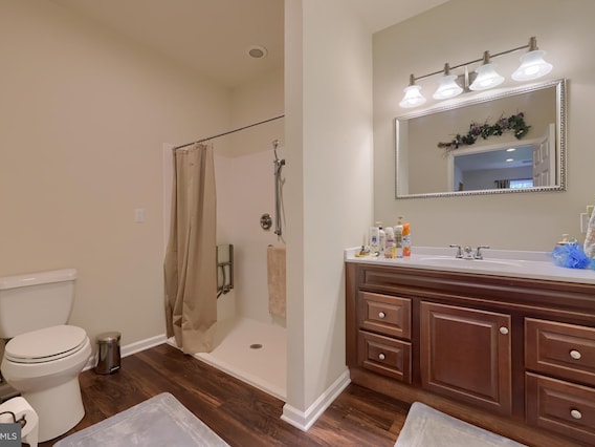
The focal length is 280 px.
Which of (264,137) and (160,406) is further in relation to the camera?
(264,137)

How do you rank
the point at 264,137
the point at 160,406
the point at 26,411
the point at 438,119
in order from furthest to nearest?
the point at 264,137
the point at 438,119
the point at 160,406
the point at 26,411

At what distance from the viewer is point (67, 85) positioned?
190 centimetres

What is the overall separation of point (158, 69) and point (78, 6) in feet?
2.14

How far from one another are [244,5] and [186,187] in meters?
1.47

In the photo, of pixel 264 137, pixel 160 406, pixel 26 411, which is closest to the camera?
pixel 26 411

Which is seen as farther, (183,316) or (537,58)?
(183,316)

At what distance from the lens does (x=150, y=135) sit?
2.38 m

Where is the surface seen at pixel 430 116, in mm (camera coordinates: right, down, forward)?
(989, -799, 2135)

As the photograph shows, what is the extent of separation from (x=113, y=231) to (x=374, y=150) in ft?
7.34

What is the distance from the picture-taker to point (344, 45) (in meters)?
1.90

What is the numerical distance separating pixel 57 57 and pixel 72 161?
72 centimetres

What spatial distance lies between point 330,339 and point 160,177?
1988mm

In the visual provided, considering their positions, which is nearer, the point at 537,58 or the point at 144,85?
the point at 537,58

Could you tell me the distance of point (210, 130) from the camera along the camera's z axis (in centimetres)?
292

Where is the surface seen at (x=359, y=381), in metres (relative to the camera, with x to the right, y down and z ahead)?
(0.41, 1.06, 1.88)

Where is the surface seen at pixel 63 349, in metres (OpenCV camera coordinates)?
(-1.24, 0.66, 1.39)

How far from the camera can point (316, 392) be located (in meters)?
1.61

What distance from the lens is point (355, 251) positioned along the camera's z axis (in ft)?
6.57

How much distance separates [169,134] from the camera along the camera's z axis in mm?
2530

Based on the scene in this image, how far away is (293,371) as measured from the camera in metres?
1.55

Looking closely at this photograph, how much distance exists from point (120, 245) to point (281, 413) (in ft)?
5.77

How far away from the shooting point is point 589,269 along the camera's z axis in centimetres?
146
